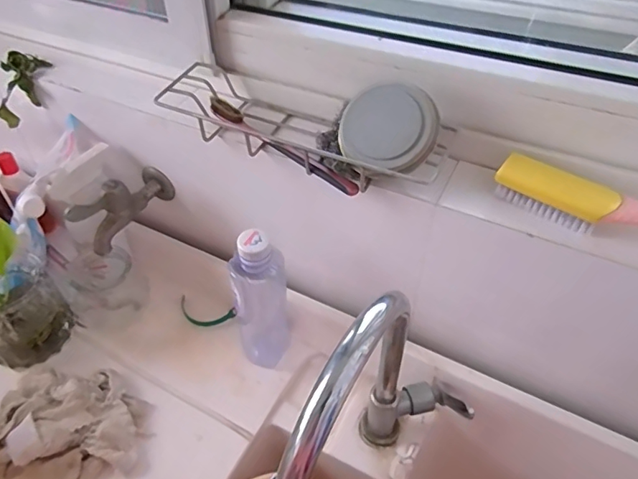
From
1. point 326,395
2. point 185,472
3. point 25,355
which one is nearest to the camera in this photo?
point 326,395

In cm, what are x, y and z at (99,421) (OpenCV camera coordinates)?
(-22.9, 19.0, 51.6)

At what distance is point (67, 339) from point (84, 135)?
269mm

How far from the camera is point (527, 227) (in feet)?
1.38

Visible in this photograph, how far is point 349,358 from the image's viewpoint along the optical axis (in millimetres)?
268

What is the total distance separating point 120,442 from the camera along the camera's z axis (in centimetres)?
50.5

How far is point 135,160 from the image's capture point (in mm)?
610

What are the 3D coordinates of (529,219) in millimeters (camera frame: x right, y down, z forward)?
(173, -17, 417)

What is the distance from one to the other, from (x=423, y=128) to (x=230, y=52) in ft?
0.82

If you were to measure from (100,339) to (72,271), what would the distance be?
0.303 ft

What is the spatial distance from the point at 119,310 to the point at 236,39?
367 mm

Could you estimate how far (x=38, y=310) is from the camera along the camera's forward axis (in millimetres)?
563

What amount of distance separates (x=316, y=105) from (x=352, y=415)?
1.098ft

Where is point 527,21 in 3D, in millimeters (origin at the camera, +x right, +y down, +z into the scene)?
(260, -272, 626)

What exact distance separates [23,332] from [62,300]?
58 mm

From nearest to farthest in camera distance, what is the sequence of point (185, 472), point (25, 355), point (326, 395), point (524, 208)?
point (326, 395) → point (524, 208) → point (185, 472) → point (25, 355)

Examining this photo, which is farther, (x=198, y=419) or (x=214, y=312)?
(x=214, y=312)

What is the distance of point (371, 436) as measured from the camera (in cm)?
53.3

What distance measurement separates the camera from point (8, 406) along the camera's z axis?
52.0cm

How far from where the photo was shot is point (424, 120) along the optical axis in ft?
1.30

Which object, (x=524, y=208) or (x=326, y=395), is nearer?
(x=326, y=395)

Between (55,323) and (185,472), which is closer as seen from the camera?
(185,472)

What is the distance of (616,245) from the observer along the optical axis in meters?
0.39
